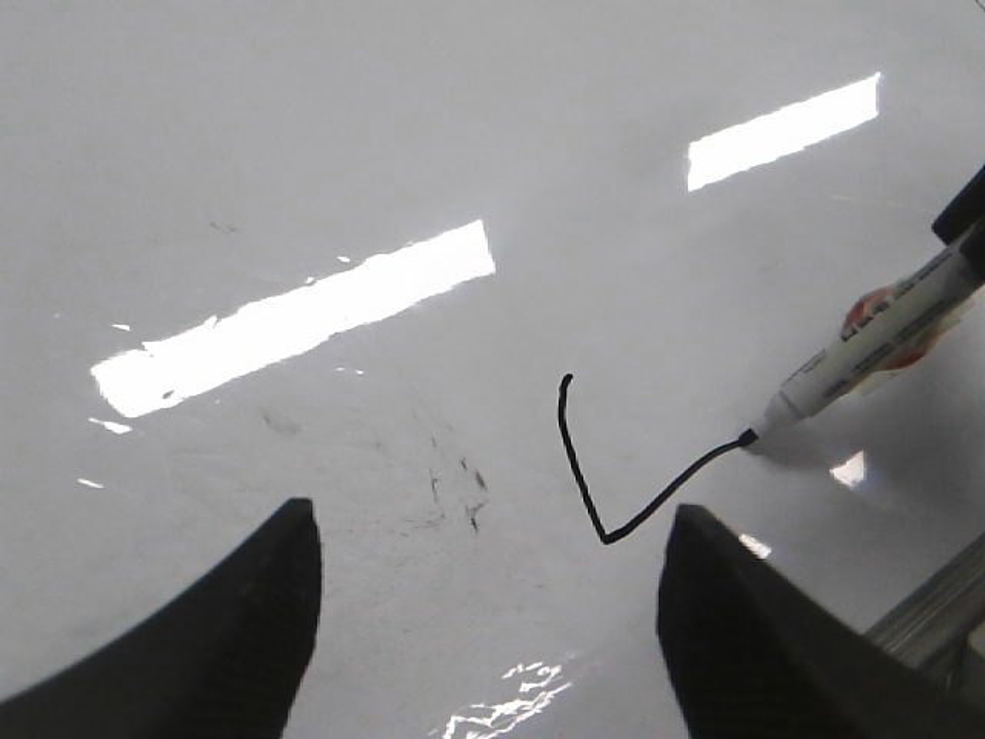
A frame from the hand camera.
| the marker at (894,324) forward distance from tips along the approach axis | 0.13 m |
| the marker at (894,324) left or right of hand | right |
